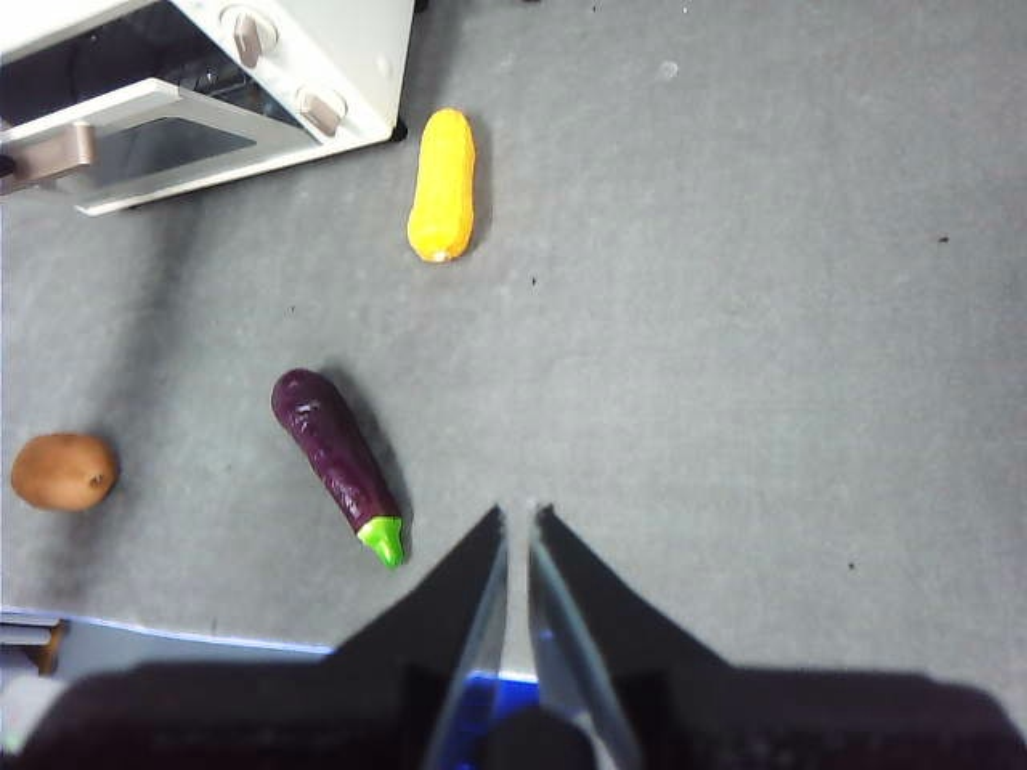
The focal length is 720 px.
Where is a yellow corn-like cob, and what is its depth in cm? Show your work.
Pixel: (443, 185)
Endpoints: (416, 183), (474, 188)
Span in the image = sqrt((474 - 416)**2 + (188 - 183)**2) = 58 px
True span ~ 4.2 cm
Distance = focal length * true span / span in the image = 720 * 4.2 / 58 = 52.1 cm
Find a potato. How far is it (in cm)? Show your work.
Pixel: (64, 470)
Endpoints: (64, 432), (64, 510)
Span in the image = 510 - 432 = 78 px
True span ~ 6.4 cm
Distance = focal length * true span / span in the image = 720 * 6.4 / 78 = 59.1 cm
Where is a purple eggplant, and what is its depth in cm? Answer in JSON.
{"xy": [332, 464], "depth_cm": 48.4}
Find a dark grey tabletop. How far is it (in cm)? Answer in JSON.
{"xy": [771, 289], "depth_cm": 43.6}
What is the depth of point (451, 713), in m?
0.075
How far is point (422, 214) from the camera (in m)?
0.518
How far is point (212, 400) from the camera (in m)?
0.594
